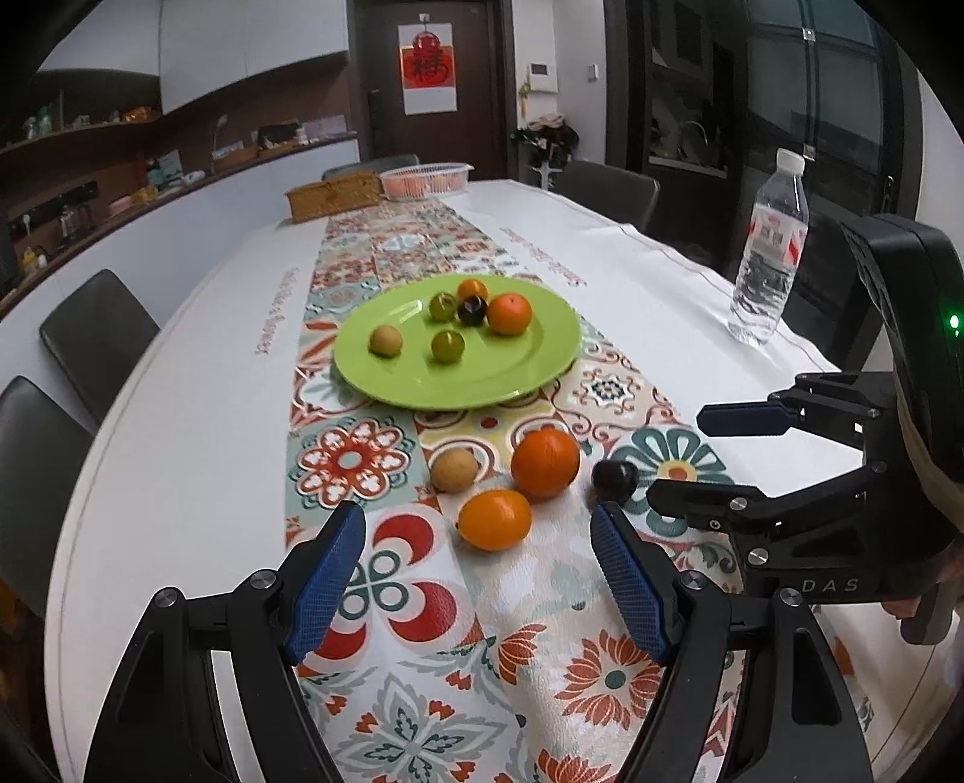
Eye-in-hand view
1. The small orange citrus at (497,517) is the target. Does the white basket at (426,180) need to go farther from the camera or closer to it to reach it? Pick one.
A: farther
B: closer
B
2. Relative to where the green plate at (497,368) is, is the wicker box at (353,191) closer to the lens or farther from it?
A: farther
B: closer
A
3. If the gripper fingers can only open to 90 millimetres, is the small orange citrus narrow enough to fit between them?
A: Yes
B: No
A
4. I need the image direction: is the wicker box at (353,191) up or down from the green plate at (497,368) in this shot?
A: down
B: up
B
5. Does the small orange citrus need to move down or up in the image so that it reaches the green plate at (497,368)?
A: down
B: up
B
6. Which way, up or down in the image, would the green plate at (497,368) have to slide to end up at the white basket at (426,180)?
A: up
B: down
A
